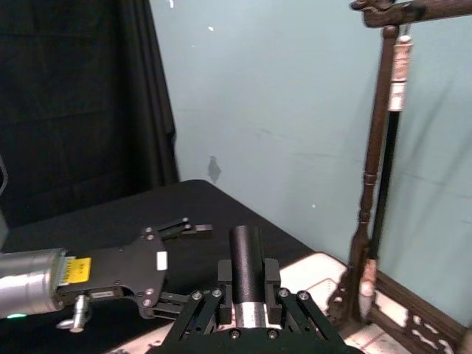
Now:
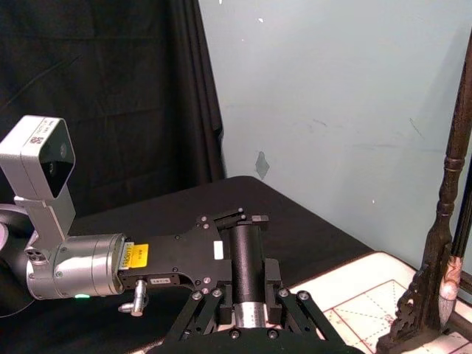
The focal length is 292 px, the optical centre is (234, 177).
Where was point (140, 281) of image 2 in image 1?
[81, 296]
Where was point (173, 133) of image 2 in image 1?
[124, 136]
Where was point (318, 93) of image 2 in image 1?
[264, 103]
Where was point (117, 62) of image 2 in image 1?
[62, 61]
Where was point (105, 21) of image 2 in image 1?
[47, 17]
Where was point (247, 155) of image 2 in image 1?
[199, 159]
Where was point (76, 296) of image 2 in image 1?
[9, 316]
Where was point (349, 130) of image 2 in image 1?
[291, 139]
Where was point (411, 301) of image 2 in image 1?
[338, 299]
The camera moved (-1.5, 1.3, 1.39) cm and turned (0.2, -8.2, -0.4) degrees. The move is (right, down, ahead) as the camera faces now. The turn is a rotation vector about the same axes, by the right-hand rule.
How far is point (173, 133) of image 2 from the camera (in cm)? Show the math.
Same point in image 1: (124, 136)
Lens distortion: small
Without the rotation = (124, 136) rotated by (-0.2, 8.2, 0.4) degrees = (170, 138)
Parallax in y = 138 - 133 = 5 px, too small to triangulate
Depth by eye ≈ 92.1 cm
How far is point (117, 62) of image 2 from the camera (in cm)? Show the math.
Same point in image 1: (62, 61)
Lens distortion: small
Without the rotation = (62, 61) rotated by (-0.2, 8.2, 0.4) degrees = (115, 69)
Parallax in y = 69 - 62 = 7 px, too small to triangulate
Depth by eye ≈ 79.5 cm
